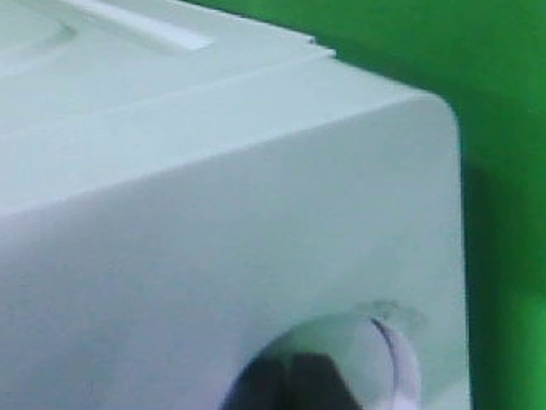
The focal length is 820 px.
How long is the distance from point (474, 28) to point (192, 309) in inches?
2.47

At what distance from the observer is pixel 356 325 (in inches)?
4.66

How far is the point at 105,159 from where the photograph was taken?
4.08 inches

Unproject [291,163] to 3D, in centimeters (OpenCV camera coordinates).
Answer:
(0.2, -0.5, 10.7)

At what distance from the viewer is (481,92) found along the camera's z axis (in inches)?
5.12

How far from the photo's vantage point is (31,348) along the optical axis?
96 mm

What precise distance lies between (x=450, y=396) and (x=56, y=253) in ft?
0.226

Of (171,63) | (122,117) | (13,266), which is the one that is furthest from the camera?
(171,63)

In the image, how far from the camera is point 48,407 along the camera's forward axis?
0.323ft

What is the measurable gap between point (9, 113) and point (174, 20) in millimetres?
68

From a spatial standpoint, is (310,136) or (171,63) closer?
(310,136)

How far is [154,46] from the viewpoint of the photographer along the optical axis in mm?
164

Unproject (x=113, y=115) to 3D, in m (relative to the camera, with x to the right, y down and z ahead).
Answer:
(-0.024, -0.013, 0.121)

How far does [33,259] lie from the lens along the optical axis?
3.68 inches

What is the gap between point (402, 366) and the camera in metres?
0.124

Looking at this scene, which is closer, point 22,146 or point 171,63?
point 22,146

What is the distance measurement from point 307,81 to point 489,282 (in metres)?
0.045
